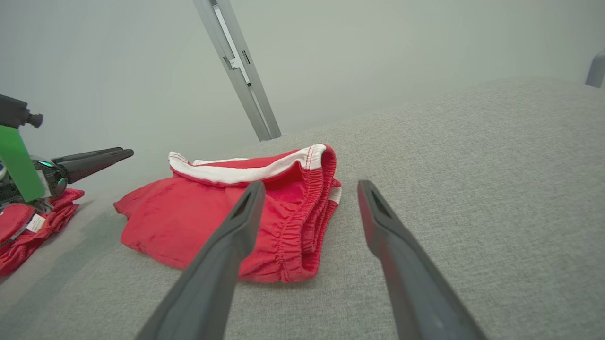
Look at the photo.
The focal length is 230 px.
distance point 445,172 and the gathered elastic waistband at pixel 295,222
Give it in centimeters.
As the crow flies, point 445,172 to the gathered elastic waistband at pixel 295,222 is 15.6 centimeters.
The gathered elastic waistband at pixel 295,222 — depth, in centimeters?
From where the picture was taken, the gathered elastic waistband at pixel 295,222 is about 17.8 centimeters away.
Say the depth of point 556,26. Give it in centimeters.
From the viewpoint of this photo, point 556,26 is 56.5 centimeters away.
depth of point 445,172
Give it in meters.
The distance from the camera to point 445,172 is 0.225 meters.
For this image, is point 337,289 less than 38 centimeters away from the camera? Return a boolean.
true
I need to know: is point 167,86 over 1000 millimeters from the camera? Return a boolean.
false
